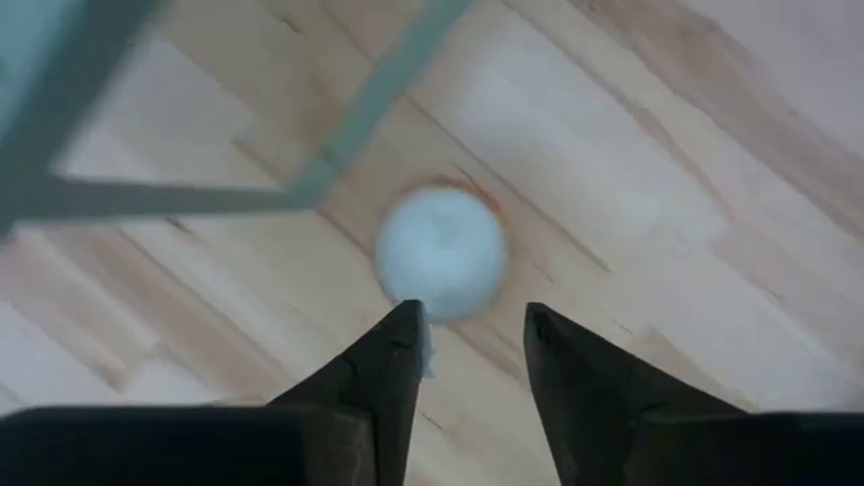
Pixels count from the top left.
Q: Distance, please: fingertips to the orange tealight cup located at [442, 253]. I need it in centimetres.
A: ~7.5 cm
